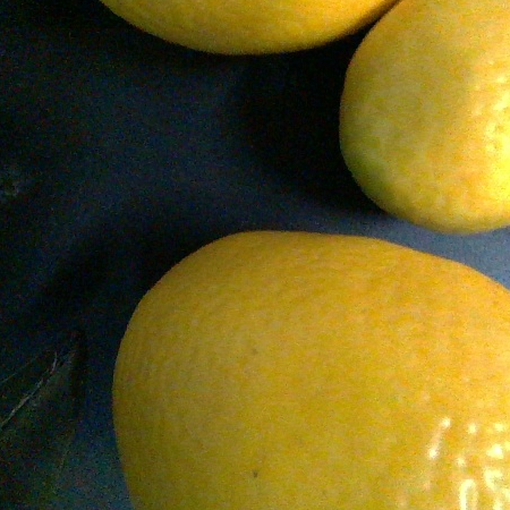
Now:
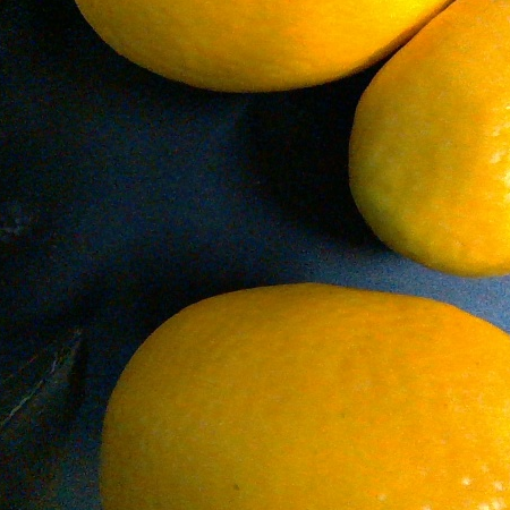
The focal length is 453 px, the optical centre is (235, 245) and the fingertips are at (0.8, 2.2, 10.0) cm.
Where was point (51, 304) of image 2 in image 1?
[51, 264]
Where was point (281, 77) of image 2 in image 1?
[274, 38]
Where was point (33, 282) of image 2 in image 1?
[33, 244]
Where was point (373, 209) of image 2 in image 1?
[361, 166]
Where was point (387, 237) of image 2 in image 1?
[374, 193]
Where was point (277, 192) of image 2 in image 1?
[270, 153]
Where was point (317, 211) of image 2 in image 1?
[309, 171]
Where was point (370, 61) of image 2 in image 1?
[359, 24]
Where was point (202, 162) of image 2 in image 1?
[198, 124]
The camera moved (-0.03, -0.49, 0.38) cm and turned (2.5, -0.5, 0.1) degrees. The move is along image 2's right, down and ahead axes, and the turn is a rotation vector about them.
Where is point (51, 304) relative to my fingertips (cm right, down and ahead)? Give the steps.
Same point in image 1: (51, 264)
Lens distortion: small
Without the rotation = (51, 264) rotated by (-2.5, 0.5, -0.1) degrees = (55, 284)
Disparity in y = 284 - 304 = -20 px
Pixels from centre = 284 - 245 = 39 px
Depth = (focal length × move down - pixels from centre × move ahead) / disparity = (453 × (-0.49) - 39 × 0.38) / (-20) = (-221.97 - 14.82) / (-20) = -236.79 / (-20) = 11.8 cm
Right of the camera = (x - centre x) × depth / focal length = (51 - 235) × 11.8 / 453 = -4.8 cm
Down from the camera = (y - centre y) × depth / focal length = (304 - 245) × 11.8 / 453 = 1.5 cm
From the fingertips = (right, down, depth) - fingertips = (-4.8, 1.5, 11.8) - (0.8, 2.2, 10.0) = (-5.6, -0.7, 1.8) cm
Between the fingers? no
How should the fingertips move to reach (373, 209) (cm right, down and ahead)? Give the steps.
Same point in image 1: (361, 166)
Lens distortion: small
Without the rotation = (361, 166) rotated by (-2.5, 0.5, -0.1) degrees = (364, 186)
Disparity in y = 186 - 209 = -23 px
Pixels from centre = 186 - 245 = -59 px
Depth = (focal length × move down - pixels from centre × move ahead) / disparity = (453 × (-0.49) - (-59) × 0.38) / (-23) = (-221.97 - (-22.42)) / (-23) = -199.55 / (-23) = 8.7 cm
Right of the camera = (x - centre x) × depth / focal length = (373 - 235) × 8.7 / 453 = 2.7 cm
Down from the camera = (y - centre y) × depth / focal length = (209 - 245) × 8.7 / 453 = -0.7 cm
From the fingertips = (right, down, depth) - fingertips = (2.7, -0.7, 8.7) - (0.8, 2.2, 10.0) = (1.9, -2.9, -1.3) cm
Between the fingers? no
